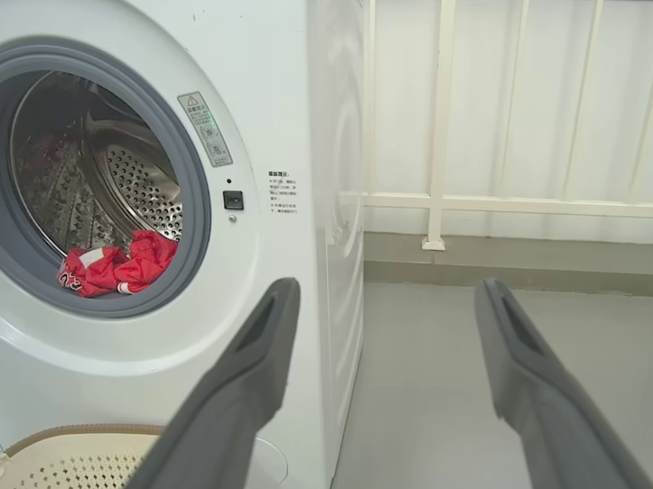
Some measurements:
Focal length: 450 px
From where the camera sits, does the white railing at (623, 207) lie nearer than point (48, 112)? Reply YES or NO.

NO

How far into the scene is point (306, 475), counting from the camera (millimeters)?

Depth: 631 mm.

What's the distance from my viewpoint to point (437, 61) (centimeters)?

Looks like 137.6 cm.

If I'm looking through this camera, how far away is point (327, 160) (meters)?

That's 0.533 m.

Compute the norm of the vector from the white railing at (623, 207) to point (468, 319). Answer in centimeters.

About 64.6 cm.

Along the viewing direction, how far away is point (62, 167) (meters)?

Close to 0.875 m.

